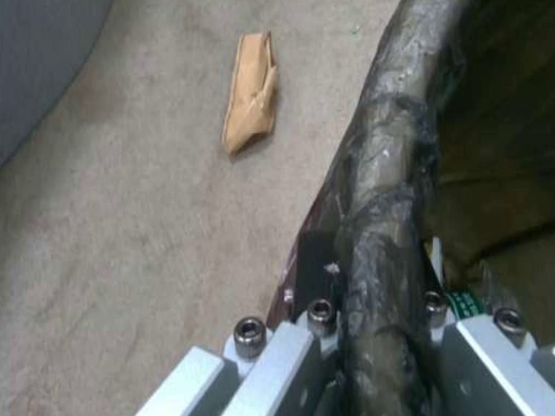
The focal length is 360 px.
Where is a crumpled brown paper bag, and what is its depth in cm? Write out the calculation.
Pixel: (252, 93)
Endpoints: (231, 90), (275, 98)
Apparent span = √((275 − 231)² + (98 − 90)²) = 45 px
Real span ≈ 7.6 cm
Depth = focal length × real span ÷ apparent span = 360 × 7.6 ÷ 45 = 60.8 cm
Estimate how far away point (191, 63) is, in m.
0.672
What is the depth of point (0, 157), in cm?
56.3
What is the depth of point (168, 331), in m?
0.470
